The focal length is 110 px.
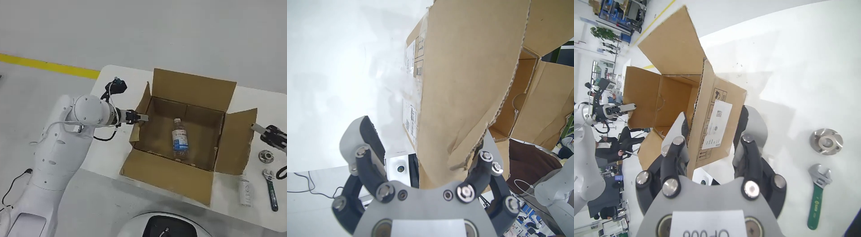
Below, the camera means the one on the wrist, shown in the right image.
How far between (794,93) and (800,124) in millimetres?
77

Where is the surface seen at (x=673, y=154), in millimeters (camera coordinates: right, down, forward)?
(-29, 29, 77)

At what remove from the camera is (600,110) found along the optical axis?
35.0 centimetres

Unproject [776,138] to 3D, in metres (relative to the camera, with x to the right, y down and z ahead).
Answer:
(0.167, 0.065, 0.280)

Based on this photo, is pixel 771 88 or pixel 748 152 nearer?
pixel 748 152

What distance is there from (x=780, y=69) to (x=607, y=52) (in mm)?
7391

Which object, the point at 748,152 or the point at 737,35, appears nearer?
the point at 748,152

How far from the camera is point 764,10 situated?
92.4cm

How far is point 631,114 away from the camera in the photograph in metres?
0.388

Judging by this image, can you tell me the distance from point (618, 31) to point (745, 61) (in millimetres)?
7010

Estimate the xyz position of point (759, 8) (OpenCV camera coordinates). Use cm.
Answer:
(44.8, -102.9, 96.2)

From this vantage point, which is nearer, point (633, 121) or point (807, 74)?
point (807, 74)

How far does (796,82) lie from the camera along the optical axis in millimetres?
256

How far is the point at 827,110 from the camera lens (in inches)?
8.35

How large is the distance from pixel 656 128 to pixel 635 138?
2.222 m

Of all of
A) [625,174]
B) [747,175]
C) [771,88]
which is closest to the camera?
[747,175]

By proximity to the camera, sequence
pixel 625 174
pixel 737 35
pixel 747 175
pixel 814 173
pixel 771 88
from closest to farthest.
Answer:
pixel 747 175
pixel 814 173
pixel 771 88
pixel 737 35
pixel 625 174

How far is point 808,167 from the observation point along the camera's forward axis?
228 millimetres

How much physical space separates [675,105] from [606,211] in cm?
598.4

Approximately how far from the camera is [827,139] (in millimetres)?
199

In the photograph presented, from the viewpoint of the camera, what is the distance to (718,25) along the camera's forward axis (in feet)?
4.316

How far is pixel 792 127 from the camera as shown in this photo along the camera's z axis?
0.256 metres

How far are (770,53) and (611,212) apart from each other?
6.407 m
